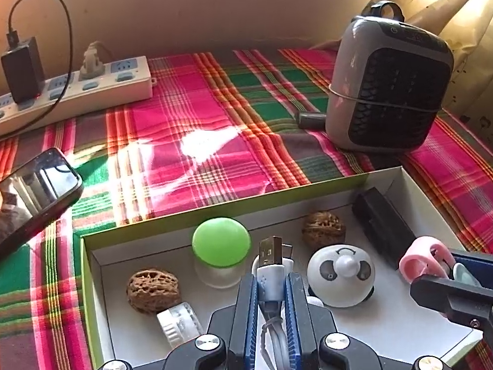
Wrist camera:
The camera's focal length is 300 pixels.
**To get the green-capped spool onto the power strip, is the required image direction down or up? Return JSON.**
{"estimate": "up"}

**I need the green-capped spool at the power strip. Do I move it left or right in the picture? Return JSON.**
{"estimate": "left"}

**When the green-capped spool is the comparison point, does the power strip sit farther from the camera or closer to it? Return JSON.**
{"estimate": "farther"}

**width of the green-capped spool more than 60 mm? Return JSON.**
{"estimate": false}

